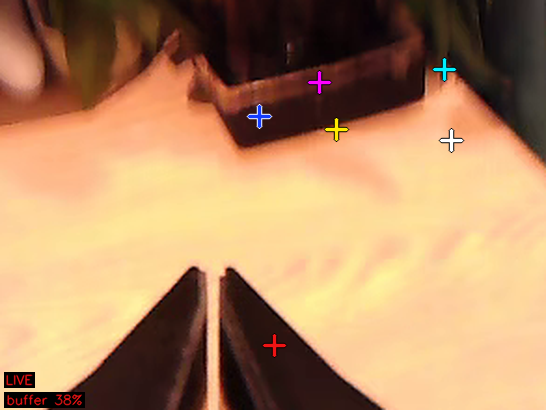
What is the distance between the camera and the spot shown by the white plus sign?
about 0.478m
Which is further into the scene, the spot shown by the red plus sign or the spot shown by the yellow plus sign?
the spot shown by the yellow plus sign
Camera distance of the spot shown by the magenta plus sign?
about 0.472m
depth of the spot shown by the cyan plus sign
about 0.524m
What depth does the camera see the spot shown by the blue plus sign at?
about 0.476m
